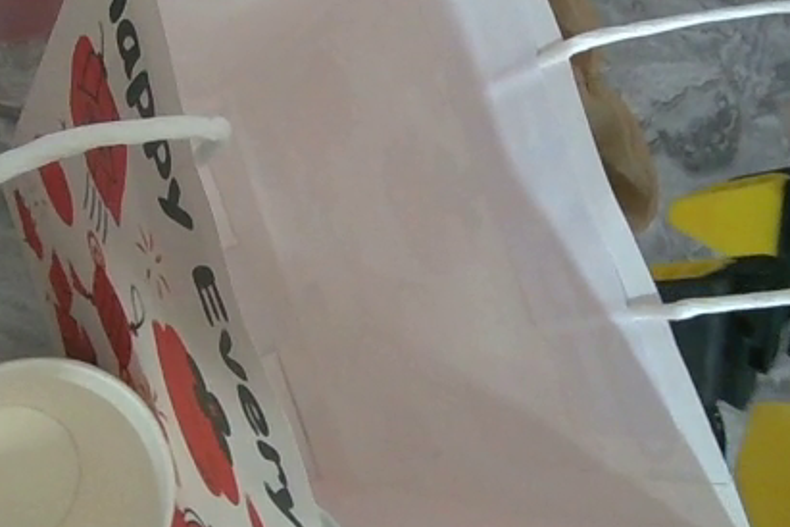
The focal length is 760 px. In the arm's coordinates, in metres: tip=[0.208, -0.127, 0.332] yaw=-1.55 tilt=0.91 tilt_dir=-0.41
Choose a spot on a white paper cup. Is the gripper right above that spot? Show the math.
White paper cup: pixel (75, 526)
Spot straight below the gripper: (62, 438)
Gap right in the image ~ 0.007 m
Gap up in the image ~ -0.033 m
Image right, in the arm's axes = (cos(yaw), sin(yaw)) = (cos(-1.55), sin(-1.55)) = (0.021, -1.000)
Image up, in the arm's axes = (-sin(yaw), cos(yaw)) = (1.000, 0.021)
Move = gap right * image right + gap up * image up = 0.007 * (0.021, -1.000) + (-0.033) * (1.000, 0.021) = (-0.033, -0.008) m
Target = tip + move = (0.208, -0.127) + (-0.033, -0.008) = (0.175, -0.135) m
Distance to move = sqrt((-0.033)**2 + (-0.008)**2) = 0.034 m
Lined up (within 0.02 m)? 0.034 >= 0.02, so no
